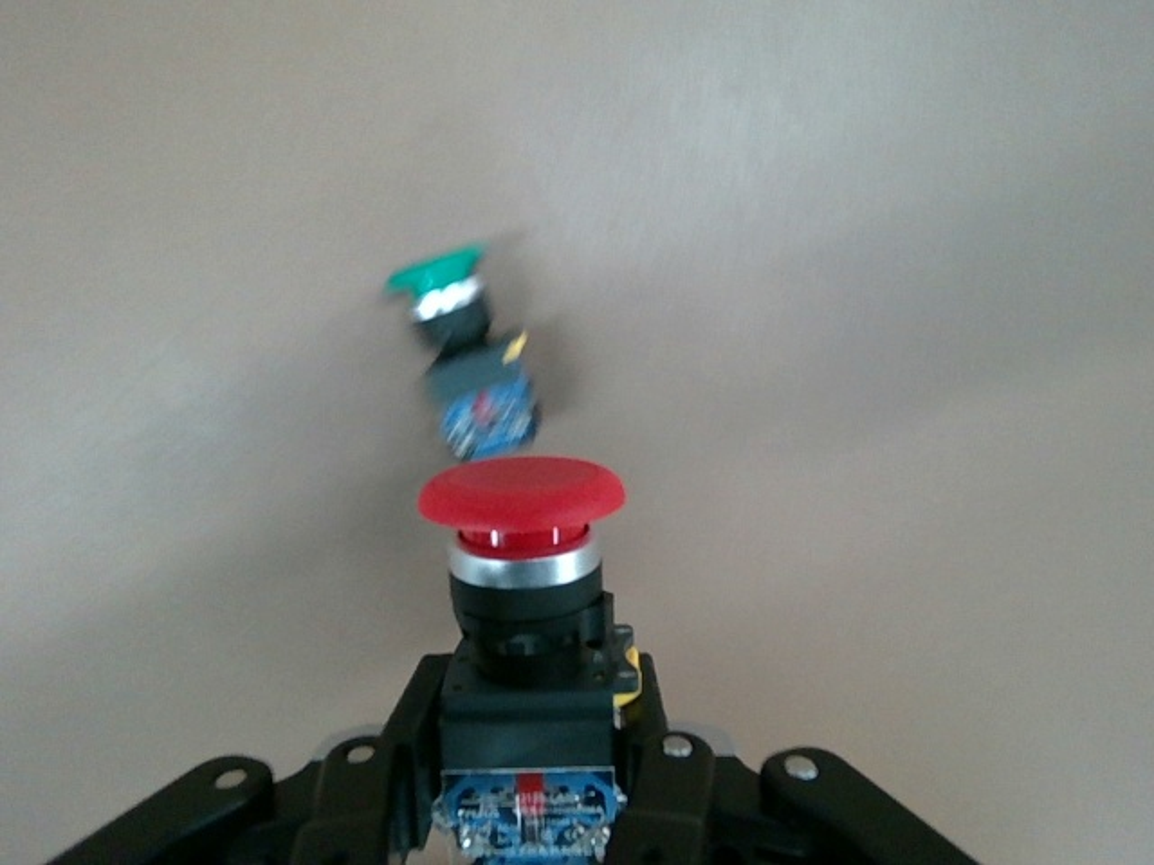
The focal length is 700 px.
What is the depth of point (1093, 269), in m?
0.284
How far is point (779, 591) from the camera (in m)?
0.321
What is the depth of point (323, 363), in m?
0.295
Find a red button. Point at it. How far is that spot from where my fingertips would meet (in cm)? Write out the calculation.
Where the fingertips would meet: pixel (535, 689), depth ≈ 16.4 cm
Red button: pixel (514, 505), depth ≈ 12.6 cm
Forward = object depth − fingertip depth = 12.6 − 16.4 = -3.8 cm
Right of the fingertips ≈ -0.1 cm
Down from the fingertips ≈ -4.7 cm
Total distance = √(forward² + right² + down²) = √((-3.8)² + (-0.1)² + (-4.7)²) = 6.0 cm
